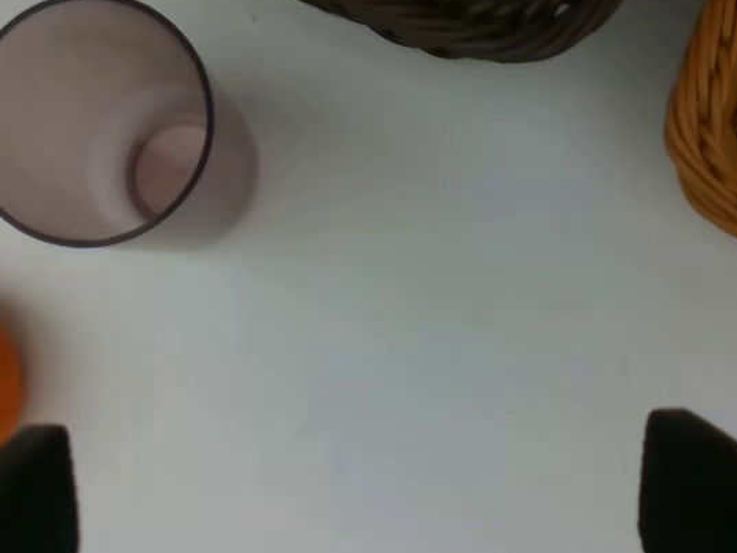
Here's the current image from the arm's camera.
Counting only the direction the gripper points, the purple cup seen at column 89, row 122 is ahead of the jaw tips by 17.5 centimetres.
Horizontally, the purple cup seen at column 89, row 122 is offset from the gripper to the left.
